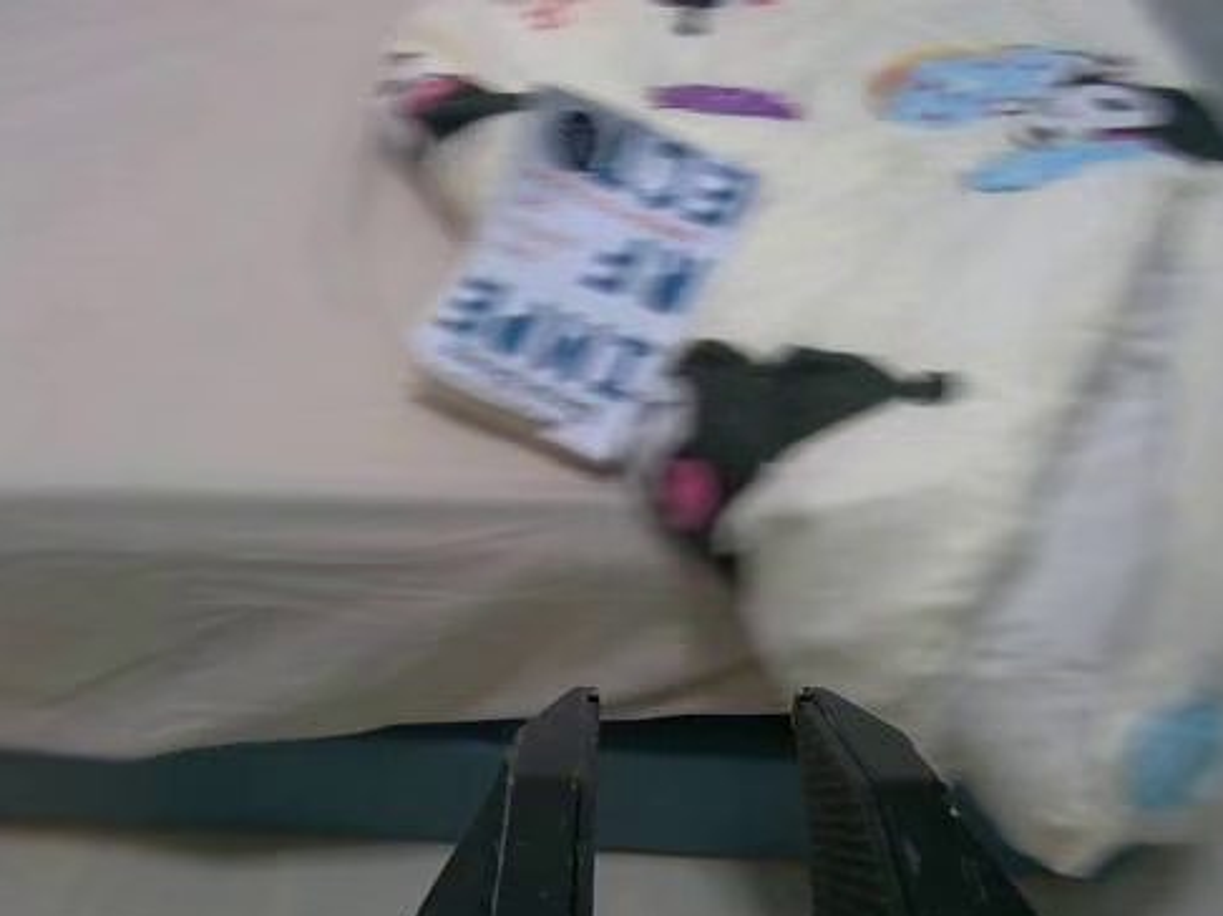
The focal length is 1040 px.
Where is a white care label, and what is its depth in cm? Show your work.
Location: (557, 328)
Edge pixels: (515, 416), (657, 132)
Span in pixels = sqrt((657 - 515)**2 + (416 - 132)**2) = 318 px
Real span ~ 18.4 cm
Distance from the camera = focal length * real span / span in pixels = 1040 * 18.4 / 318 = 60.2 cm
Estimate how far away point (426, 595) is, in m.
0.608
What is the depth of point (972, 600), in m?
0.447
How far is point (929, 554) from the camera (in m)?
0.442
